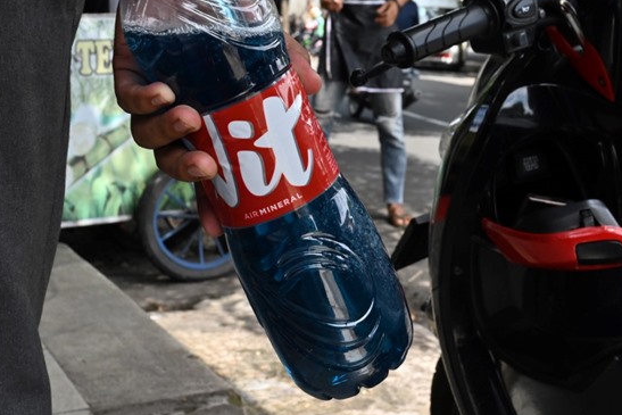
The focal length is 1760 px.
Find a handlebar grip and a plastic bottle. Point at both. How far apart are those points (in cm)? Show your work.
Handlebar grip: pixel (438, 34), depth: about 135.5 cm
Plastic bottle: pixel (266, 156), depth: about 104.0 cm
Gap in the image plane: about 13.2 cm
Depth gap = 135.5 - 104.0 = 31.5 cm
Total distance = sqrt(gap in the image plane^2 + depth gap^2) = sqrt(13.2^2 + 31.5^2) = 34.2 cm
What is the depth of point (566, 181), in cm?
141.5
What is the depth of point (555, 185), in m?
1.413
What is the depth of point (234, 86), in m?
1.047
